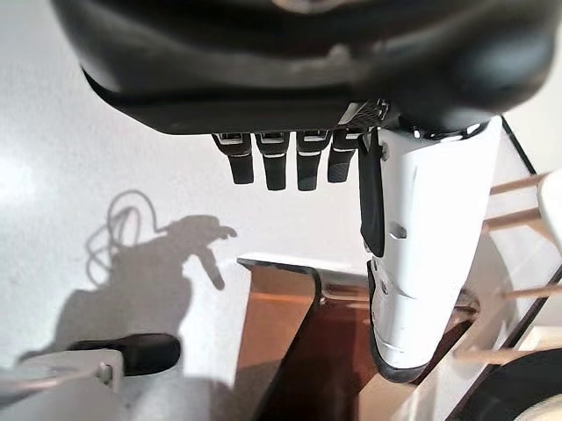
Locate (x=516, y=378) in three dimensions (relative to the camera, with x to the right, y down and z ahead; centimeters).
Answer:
(37.2, 28.1, 45.4)

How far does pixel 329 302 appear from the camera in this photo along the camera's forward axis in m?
0.32

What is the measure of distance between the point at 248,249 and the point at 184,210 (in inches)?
6.57

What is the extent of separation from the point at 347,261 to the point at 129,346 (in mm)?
528

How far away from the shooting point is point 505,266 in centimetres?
105.2

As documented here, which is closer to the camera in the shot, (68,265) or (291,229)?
(68,265)

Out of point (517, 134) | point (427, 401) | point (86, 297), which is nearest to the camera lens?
point (86, 297)

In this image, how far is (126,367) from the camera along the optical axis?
452 millimetres

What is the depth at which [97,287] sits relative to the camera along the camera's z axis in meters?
0.50

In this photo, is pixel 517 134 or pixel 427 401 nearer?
pixel 427 401

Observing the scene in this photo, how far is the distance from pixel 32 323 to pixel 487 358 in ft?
3.32

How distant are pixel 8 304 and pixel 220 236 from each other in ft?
1.18

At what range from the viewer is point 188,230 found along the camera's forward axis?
607 mm

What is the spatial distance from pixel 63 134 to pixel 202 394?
57.0cm

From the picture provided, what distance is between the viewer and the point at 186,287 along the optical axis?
1.859ft

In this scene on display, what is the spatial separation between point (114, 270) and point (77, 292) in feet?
0.21

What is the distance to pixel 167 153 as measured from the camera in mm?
646

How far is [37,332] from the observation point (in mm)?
446

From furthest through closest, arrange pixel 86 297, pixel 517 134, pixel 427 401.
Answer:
1. pixel 517 134
2. pixel 427 401
3. pixel 86 297

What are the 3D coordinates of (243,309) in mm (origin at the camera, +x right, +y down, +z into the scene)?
(-96, 221, 603)

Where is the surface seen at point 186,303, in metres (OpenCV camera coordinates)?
(-0.202, 0.192, 0.557)

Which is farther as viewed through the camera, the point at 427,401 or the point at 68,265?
the point at 427,401

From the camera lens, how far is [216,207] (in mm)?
653
